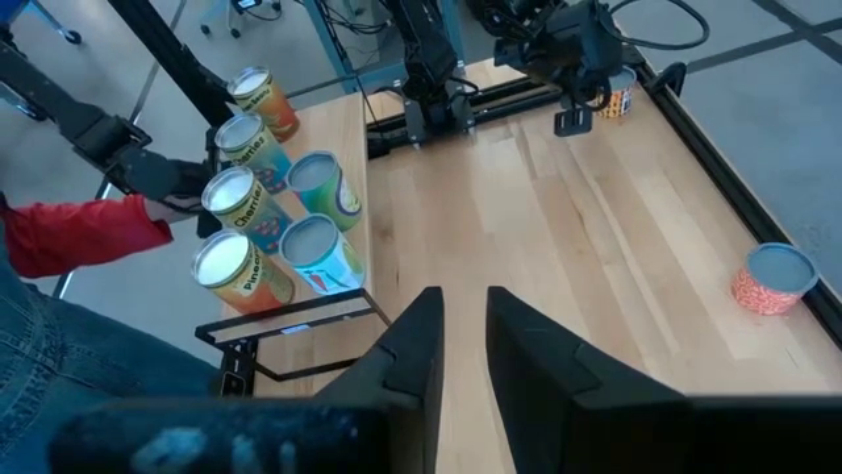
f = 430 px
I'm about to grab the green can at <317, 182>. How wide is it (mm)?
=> 56
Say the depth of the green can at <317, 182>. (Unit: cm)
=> 48.8
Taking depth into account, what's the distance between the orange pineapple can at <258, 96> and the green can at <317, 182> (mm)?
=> 229
